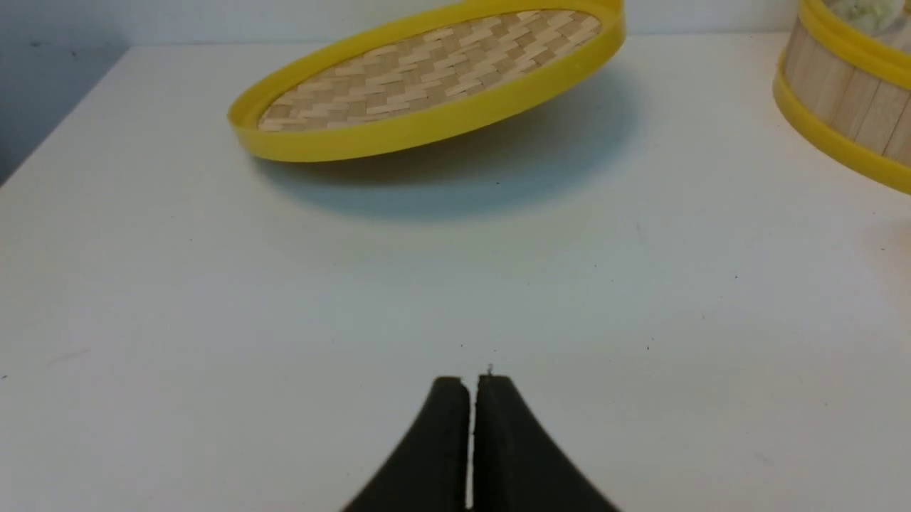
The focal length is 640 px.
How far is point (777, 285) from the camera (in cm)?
31.6
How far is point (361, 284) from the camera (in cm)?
32.1
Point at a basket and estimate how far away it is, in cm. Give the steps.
Pixel: (843, 79)
Edges: (822, 150), (887, 45)
Size in the image = sqrt((887 - 822)^2 + (150 - 45)^2) = 123 px
Physical size: about 6.8 cm
Distance from the camera = focal length * physical size / size in the image = 640 * 6.8 / 123 = 35.4 cm
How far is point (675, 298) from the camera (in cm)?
31.1
